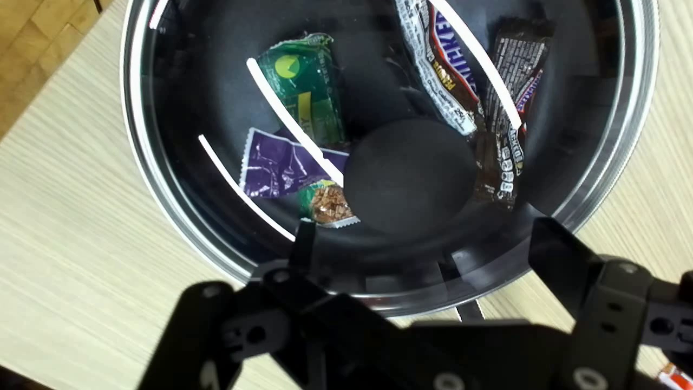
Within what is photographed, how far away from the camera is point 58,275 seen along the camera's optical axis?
336 millimetres

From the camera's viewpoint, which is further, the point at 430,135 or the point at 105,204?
the point at 105,204

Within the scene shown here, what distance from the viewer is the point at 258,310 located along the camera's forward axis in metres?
0.104

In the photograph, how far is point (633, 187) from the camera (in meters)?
0.320

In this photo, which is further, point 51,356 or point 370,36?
point 51,356

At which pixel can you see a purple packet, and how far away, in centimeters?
[279,163], 22.6 centimeters

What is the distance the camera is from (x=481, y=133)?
0.261m

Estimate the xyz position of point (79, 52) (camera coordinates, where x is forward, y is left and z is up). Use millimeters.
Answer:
(249, 171, 87)

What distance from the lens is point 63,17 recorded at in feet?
2.953

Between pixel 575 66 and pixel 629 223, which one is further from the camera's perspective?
pixel 629 223

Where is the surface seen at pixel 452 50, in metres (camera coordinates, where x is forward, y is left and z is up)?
(0.248, -0.064, 0.088)

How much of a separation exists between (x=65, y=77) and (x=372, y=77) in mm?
199

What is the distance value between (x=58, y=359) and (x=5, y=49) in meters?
0.897

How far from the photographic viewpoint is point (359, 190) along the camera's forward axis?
0.556 ft

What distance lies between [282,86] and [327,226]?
0.112 m

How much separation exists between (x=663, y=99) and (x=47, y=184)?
454mm

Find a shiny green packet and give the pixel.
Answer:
(317, 82)

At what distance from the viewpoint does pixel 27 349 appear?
0.377m

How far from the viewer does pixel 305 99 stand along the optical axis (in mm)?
245
